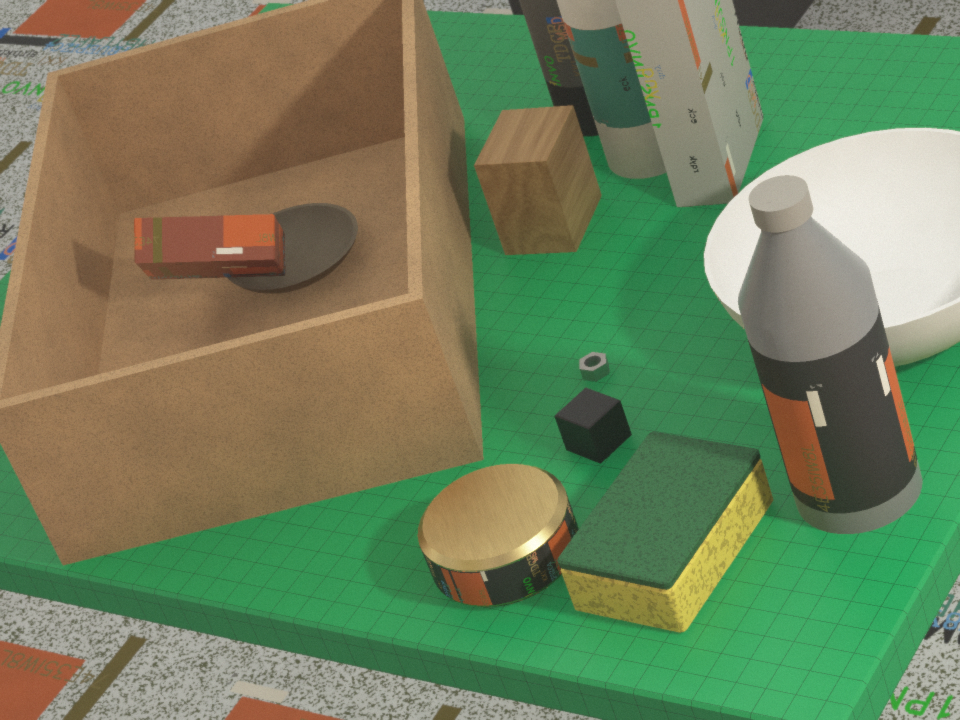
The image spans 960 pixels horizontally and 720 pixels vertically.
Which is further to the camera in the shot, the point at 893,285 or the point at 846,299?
the point at 893,285

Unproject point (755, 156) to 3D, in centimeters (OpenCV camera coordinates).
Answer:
(17.6, -13.0, 173.6)

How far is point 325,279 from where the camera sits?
1762 millimetres

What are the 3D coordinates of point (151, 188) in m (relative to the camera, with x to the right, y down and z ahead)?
(-0.229, -0.120, 1.892)

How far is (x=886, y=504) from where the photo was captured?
142.1 cm

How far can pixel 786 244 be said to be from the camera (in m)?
1.344

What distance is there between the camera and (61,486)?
61.88 inches

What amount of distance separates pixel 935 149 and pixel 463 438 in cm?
32.6

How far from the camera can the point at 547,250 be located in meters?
1.716

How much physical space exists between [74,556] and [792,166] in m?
0.484

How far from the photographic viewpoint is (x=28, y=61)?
150.87 inches

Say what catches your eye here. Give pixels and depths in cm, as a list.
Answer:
- block (538,180): 168.0 cm
- sponge (666,531): 141.6 cm

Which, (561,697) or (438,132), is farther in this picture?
(438,132)

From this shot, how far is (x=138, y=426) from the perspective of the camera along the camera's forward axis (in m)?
1.548

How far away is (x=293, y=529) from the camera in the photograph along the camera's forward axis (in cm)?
157.1

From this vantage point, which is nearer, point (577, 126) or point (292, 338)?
point (292, 338)

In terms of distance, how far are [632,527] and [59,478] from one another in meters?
0.354

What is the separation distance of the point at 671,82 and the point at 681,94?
0.010 meters
